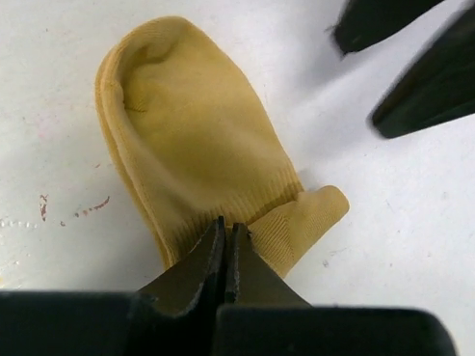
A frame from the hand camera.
**Does the mustard-yellow sock @ x=197, y=151 lie left or right of the jaws?
A: right
B: left**
B

**What's the forward offset of the mustard-yellow sock @ x=197, y=151 from the fingertips along the tool axis?**
22 mm

